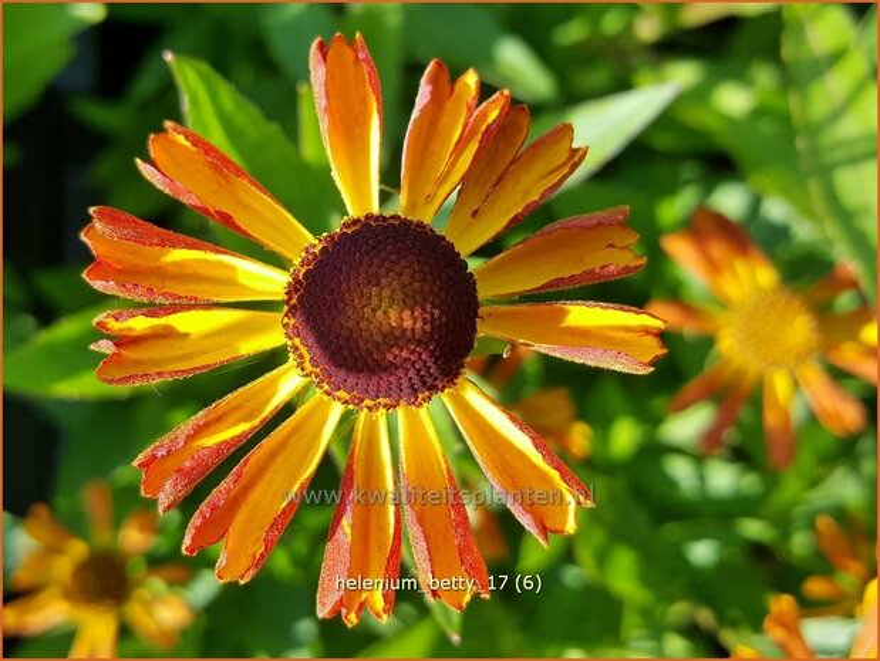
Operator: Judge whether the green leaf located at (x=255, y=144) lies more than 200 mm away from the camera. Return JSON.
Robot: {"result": false}
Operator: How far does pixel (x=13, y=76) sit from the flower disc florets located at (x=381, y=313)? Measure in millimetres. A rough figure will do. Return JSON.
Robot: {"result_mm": 74}
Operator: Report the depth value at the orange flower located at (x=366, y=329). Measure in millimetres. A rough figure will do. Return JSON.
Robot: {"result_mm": 135}
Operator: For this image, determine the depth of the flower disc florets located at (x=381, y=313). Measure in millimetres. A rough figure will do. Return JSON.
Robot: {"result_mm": 135}
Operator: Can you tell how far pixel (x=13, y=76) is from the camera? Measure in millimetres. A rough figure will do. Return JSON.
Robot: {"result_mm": 182}
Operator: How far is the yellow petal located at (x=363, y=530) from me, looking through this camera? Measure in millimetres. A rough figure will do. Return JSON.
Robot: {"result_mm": 135}
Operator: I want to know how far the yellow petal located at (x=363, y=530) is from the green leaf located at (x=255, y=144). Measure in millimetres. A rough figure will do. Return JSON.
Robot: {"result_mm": 43}
